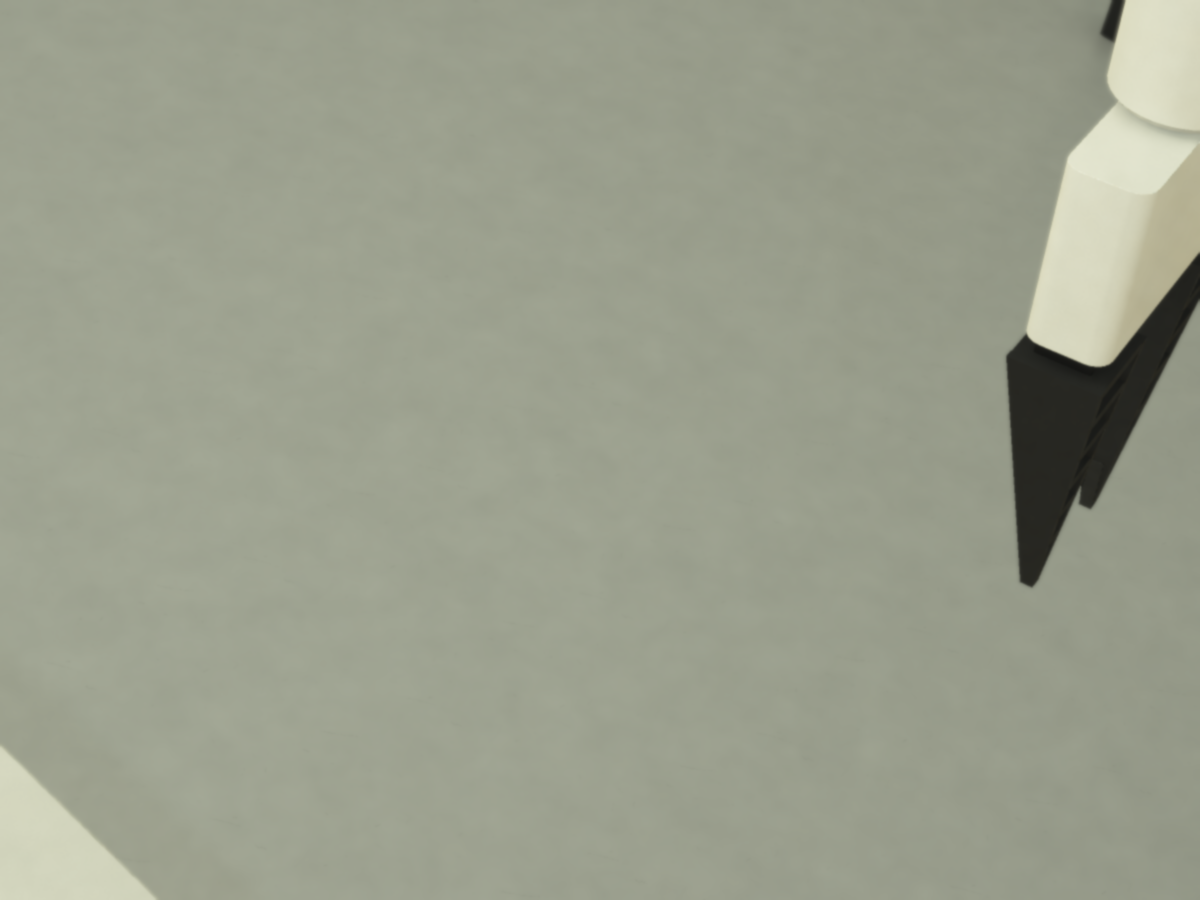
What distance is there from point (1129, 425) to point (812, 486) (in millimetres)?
1878

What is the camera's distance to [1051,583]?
2581mm

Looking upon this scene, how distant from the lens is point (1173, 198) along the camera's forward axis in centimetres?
64.7

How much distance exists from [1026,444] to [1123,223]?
0.300 ft

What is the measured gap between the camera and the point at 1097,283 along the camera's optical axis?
2.125ft

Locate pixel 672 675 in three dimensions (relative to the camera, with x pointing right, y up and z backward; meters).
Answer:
(0.072, -0.225, -2.373)

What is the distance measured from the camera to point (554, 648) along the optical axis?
2.373 metres

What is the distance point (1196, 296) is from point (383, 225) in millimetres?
2187

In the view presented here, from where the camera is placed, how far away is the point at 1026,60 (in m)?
3.469

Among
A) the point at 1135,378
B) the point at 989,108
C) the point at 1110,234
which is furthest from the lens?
the point at 989,108

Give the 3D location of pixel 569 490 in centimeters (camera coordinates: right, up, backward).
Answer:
(-3.3, -4.4, -256.1)

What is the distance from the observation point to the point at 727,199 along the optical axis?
10.009ft

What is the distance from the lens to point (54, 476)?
8.004 feet

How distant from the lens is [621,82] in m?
3.227

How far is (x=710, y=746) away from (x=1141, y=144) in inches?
67.12

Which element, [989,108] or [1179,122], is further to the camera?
[989,108]

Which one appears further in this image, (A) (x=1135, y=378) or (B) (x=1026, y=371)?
(A) (x=1135, y=378)

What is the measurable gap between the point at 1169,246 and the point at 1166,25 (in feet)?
0.225

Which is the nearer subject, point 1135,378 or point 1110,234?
point 1110,234

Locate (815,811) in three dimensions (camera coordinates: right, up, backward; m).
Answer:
(0.206, -0.345, -2.265)

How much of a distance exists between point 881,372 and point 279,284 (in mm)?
717

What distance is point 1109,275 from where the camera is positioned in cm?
64.4

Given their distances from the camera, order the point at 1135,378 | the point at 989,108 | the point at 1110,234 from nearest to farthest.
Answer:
the point at 1110,234, the point at 1135,378, the point at 989,108
